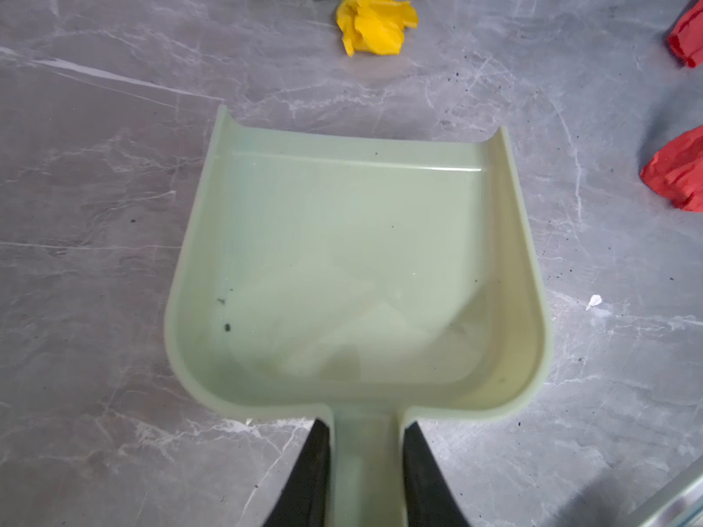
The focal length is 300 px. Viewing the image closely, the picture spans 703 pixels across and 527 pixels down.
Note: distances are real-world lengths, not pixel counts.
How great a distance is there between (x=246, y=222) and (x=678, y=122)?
0.302 m

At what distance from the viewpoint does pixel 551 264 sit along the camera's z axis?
0.659 feet

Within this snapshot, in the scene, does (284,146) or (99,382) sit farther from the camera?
(99,382)

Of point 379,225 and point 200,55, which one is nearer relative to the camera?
point 379,225

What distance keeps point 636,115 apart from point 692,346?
15.8 centimetres

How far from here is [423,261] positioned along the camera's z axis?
117 millimetres

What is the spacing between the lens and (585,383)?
0.198m

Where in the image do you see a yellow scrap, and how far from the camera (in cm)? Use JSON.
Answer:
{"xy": [375, 25], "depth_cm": 19.0}

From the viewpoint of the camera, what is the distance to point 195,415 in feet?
0.671

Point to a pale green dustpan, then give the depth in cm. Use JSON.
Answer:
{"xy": [356, 273], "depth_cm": 11.5}

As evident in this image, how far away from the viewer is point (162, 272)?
0.208m

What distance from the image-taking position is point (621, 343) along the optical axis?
7.79 inches

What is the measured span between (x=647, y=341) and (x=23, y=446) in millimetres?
427

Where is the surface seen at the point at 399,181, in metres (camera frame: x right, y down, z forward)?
(0.021, -0.033, 0.125)

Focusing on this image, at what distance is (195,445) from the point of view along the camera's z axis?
20.4 centimetres

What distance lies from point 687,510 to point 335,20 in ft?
1.316

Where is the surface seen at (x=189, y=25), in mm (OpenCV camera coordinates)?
(-115, -159, 214)

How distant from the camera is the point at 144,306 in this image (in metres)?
0.208
